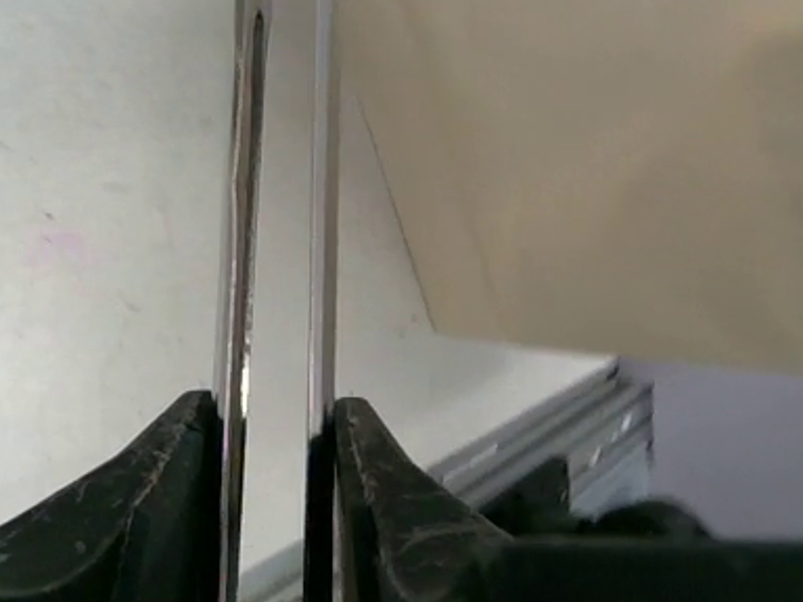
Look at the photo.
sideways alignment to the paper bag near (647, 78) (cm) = 13 right
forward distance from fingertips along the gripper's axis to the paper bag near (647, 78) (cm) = 19
